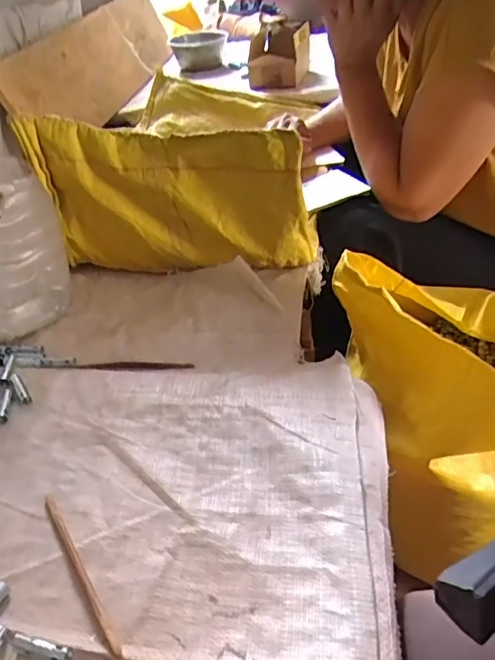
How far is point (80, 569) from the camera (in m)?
0.377
